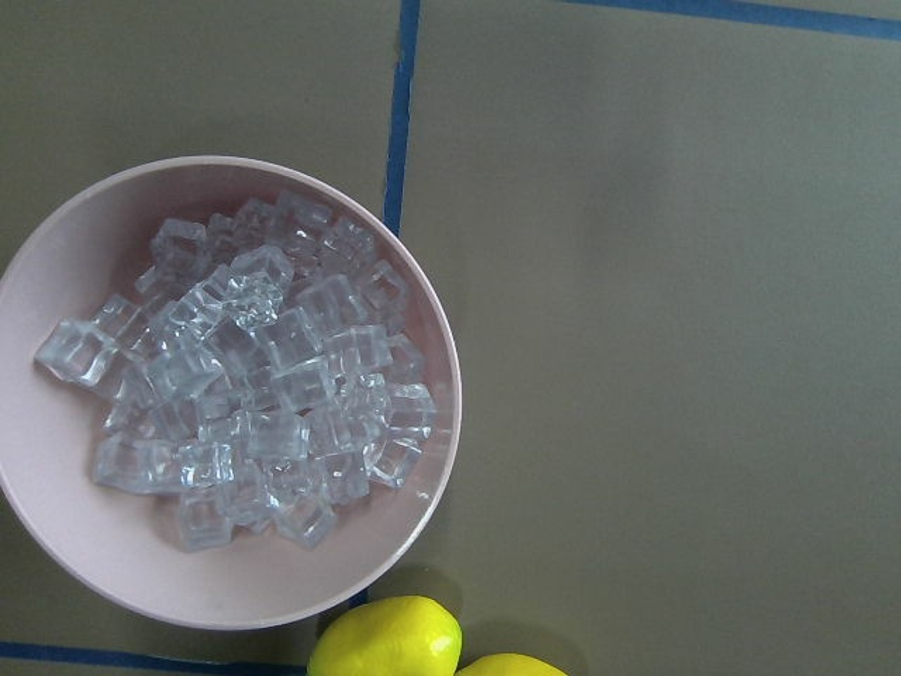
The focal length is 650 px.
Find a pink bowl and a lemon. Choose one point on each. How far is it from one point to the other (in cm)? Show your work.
Pink bowl: pixel (110, 535), depth ≈ 30.6 cm
Lemon: pixel (399, 634), depth ≈ 34.5 cm
Offset across the image ≈ 14.8 cm
Depth offset = 34.5 - 30.6 = 3.9 cm
Straight-line distance = √(offset across the image² + depth offset²) = √(14.8² + 3.9²) = 15.3 cm
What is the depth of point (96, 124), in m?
0.350
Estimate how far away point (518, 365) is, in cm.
36.9
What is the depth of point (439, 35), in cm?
34.8
